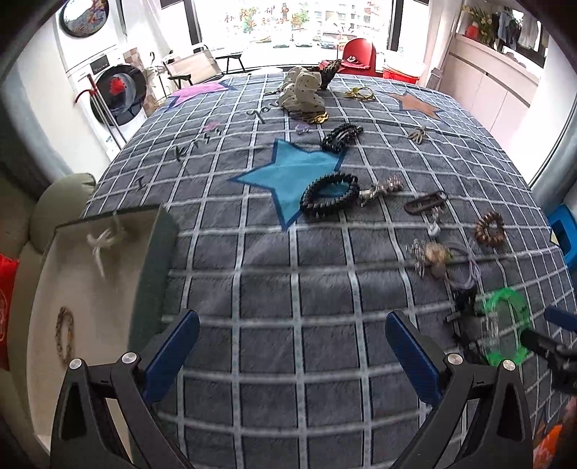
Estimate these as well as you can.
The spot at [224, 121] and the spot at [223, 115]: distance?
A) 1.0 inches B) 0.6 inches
A)
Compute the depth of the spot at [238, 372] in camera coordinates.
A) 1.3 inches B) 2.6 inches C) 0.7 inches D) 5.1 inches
D)
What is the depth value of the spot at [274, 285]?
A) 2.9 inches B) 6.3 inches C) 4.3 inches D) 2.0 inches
B)
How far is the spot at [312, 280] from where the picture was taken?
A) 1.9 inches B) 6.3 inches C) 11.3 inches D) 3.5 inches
B)
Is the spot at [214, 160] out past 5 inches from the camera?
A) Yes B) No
A)
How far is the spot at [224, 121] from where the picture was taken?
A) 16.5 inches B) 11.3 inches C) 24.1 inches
B)
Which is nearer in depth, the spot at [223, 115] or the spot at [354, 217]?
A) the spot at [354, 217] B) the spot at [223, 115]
A)
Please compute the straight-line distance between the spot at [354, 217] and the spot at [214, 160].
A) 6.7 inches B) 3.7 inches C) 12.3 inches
A)
